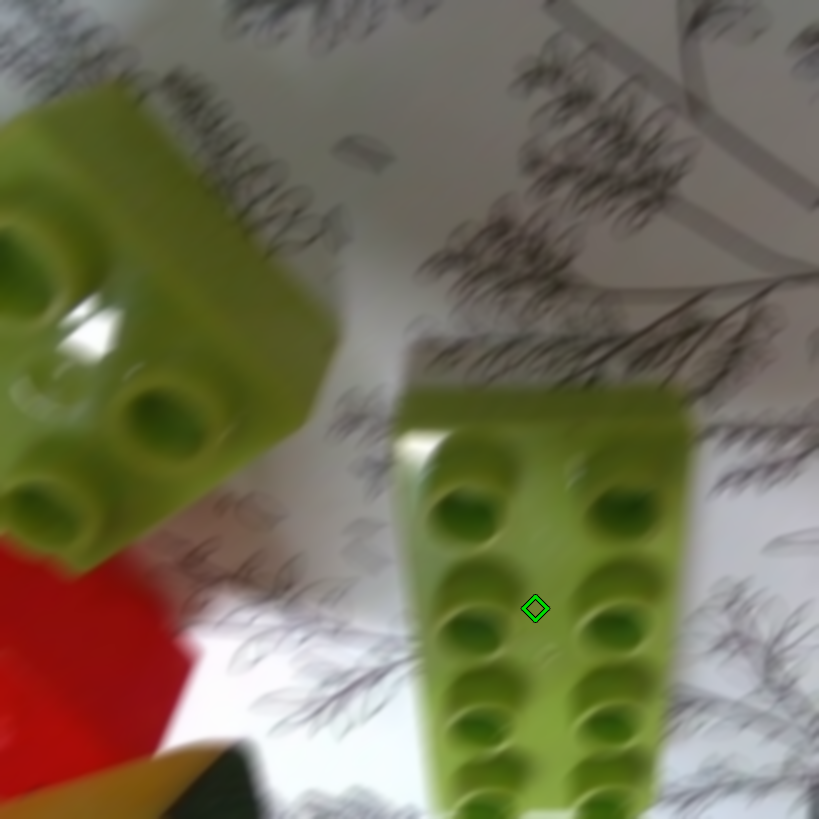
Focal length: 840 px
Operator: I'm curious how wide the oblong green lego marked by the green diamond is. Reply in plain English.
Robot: 31 millimeters, roughly.
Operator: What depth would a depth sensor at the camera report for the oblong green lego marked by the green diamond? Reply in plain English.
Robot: Around 98 millimeters.
